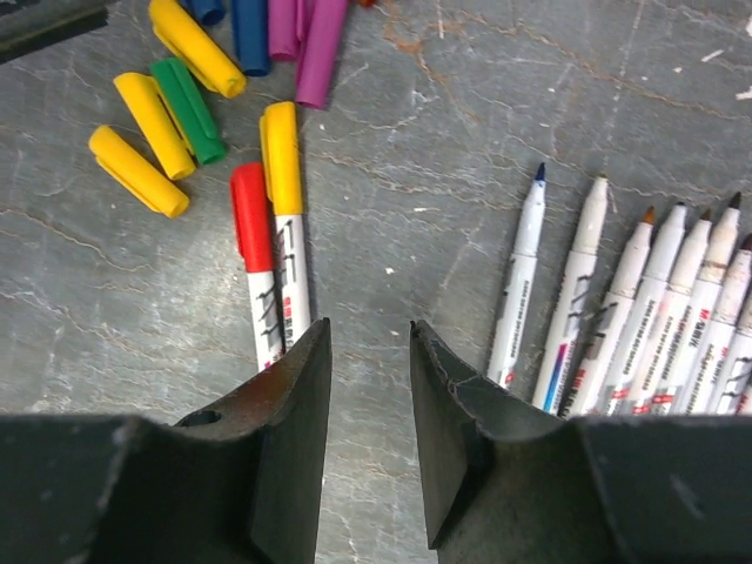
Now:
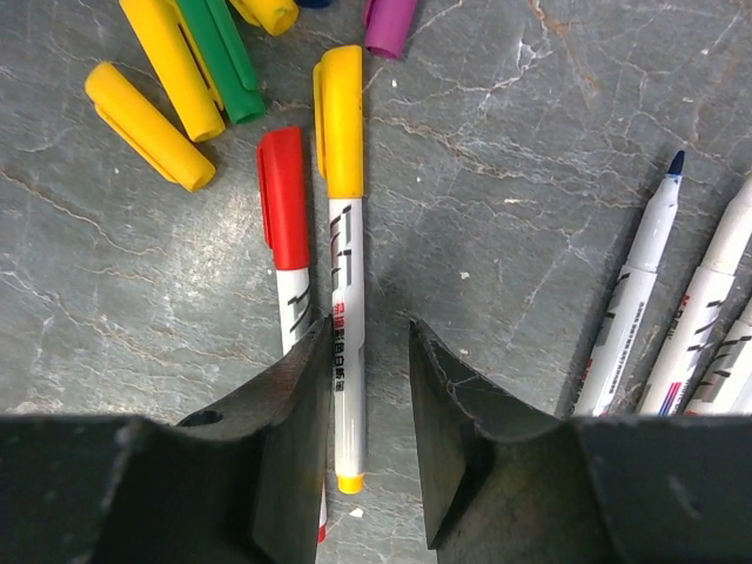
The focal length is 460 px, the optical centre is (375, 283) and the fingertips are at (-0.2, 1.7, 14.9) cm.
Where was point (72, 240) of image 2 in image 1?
[78, 263]
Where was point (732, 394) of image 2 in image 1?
[609, 351]
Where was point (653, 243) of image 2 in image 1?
[529, 234]
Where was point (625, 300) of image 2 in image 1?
[514, 280]
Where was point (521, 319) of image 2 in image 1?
[437, 303]
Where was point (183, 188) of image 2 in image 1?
[165, 216]
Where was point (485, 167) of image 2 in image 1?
[397, 185]
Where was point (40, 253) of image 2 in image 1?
[53, 275]
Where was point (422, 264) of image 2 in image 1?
[355, 264]
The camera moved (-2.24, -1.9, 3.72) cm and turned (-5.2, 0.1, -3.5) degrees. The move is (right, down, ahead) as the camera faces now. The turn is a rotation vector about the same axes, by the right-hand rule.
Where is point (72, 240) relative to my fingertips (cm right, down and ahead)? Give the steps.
Same point in image 1: (78, 263)
Lens distortion: small
Without the rotation = (78, 263) rotated by (5.2, -0.1, 3.5) degrees = (77, 202)
Parallax in y = 202 - 240 = -38 px
Pixels from centre = 202 - 283 = -81 px
Depth = (focal length * move down - pixels from centre * move ahead) / parallax = (460 * (-1.9) - (-81) * 3.72) / (-38) = (-874 - (-301.32)) / (-38) = -572.68 / (-38) = 15.1 cm
Right of the camera: about -10.1 cm
Down from the camera: about -1.4 cm
Offset = (right, down, depth) - fingertips = (-10.1, -1.4, 15.1) - (-0.2, 1.7, 14.9) = (-9.9, -3.1, 0.2) cm
Between the fingers? no
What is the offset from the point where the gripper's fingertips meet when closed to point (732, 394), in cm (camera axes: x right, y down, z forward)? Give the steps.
Same point in image 1: (609, 351)
Lens distortion: small
Without the rotation = (609, 351) rotated by (5.2, -0.1, 3.5) degrees = (602, 323)
Parallax in x = 602 - 732 = -130 px
Pixels from centre = 602 - 375 = 227 px
Depth = (focal length * move right - pixels from centre * move ahead) / parallax = (460 * (-2.24) - 227 * 3.72) / (-130) = (-1030.4 - 844.44) / (-130) = -1874.84 / (-130) = 14.4 cm
Right of the camera = (x - centre x) * depth / focal length = (732 - 375) * 14.4 / 460 = 11.2 cm
Down from the camera = (y - centre y) * depth / focal length = (394 - 283) * 14.4 / 460 = 3.5 cm
Offset = (right, down, depth) - fingertips = (11.2, 3.5, 14.4) - (-0.2, 1.7, 14.9) = (11.4, 1.8, -0.5) cm
Between the fingers? no
